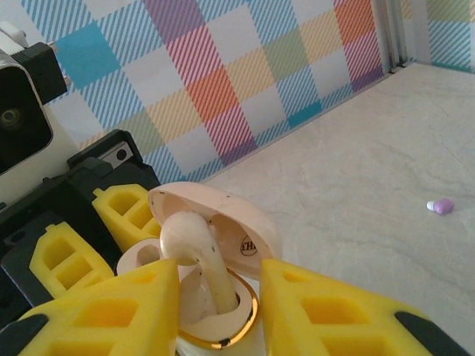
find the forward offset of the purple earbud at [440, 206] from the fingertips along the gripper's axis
around 265 millimeters
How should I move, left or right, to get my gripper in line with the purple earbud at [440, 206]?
right
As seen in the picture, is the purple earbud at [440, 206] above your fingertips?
yes
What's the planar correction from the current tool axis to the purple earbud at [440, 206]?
266 millimeters right / 167 millimeters down
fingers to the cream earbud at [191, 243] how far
around 12 millimeters
